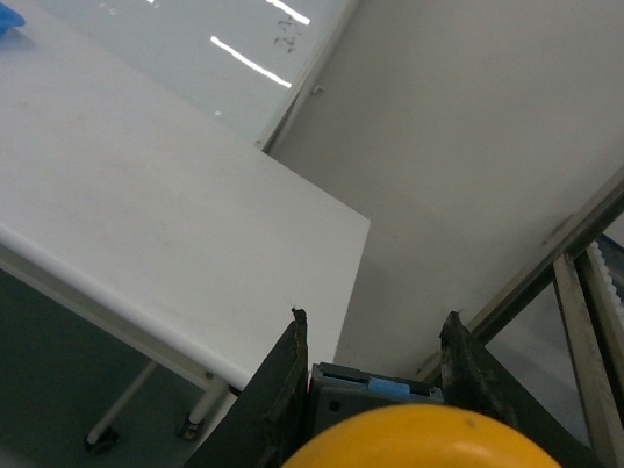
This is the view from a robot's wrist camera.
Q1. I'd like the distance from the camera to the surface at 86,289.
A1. 44.3 centimeters

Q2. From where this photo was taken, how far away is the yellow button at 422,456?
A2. 5.9 centimeters

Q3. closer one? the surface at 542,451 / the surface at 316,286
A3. the surface at 542,451

